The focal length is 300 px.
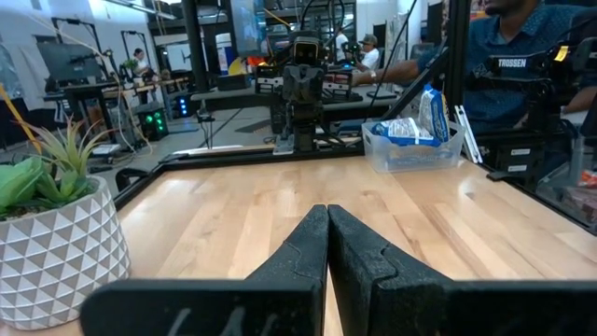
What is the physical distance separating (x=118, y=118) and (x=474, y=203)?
15.528 feet

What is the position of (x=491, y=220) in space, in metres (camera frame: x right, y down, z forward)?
(0.275, 0.072, 0.434)

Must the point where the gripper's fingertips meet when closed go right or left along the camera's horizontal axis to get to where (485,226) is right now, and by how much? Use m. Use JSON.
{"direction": "right", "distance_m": 0.249}

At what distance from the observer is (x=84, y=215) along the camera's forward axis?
30.7 centimetres

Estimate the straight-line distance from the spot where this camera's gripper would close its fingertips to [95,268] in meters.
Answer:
0.325

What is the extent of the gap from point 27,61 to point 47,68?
0.617m

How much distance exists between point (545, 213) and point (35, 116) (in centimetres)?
518.7

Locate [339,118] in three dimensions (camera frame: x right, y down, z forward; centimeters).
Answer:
(14.1, -19.6, 111.9)

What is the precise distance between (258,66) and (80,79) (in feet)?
13.993

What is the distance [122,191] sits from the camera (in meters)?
0.619

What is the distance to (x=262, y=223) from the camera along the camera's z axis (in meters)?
0.481

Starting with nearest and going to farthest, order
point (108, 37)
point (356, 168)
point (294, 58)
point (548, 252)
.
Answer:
point (548, 252), point (294, 58), point (356, 168), point (108, 37)

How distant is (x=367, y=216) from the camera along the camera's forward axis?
47.7 cm

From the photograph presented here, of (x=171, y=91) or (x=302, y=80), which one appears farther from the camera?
(x=171, y=91)

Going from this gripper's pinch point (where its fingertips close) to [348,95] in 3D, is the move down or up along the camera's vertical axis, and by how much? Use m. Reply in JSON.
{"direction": "up", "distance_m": 0.168}

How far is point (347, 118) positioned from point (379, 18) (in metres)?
3.974

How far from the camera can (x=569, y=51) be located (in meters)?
0.661

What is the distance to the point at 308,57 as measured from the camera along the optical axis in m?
0.593

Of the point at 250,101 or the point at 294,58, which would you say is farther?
the point at 250,101

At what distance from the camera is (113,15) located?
473.3cm

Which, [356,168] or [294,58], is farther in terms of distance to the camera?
[356,168]

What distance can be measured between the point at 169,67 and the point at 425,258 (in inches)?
226.60

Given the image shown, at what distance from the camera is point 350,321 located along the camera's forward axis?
7.8 cm

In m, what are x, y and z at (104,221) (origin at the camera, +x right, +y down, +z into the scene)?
(-0.216, 0.056, 0.329)

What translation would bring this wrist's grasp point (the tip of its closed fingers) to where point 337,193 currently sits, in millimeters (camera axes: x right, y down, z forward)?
(57, 23, 455)

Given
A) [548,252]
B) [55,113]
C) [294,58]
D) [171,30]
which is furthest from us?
[171,30]

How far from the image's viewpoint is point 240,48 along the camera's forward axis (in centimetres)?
103.9
